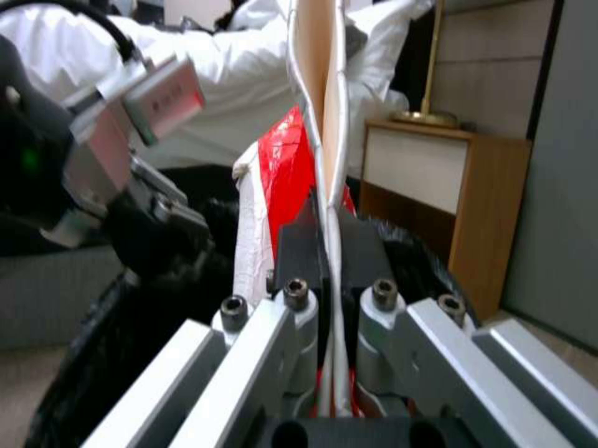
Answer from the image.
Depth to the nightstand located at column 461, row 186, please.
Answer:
Roughly 30.4in.
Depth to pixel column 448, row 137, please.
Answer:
Roughly 30.8in.
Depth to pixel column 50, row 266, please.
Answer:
Roughly 24.6in.
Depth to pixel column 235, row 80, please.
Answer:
Roughly 28.1in.
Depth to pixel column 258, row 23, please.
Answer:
Roughly 36.8in.
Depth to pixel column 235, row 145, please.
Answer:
Roughly 30.4in.
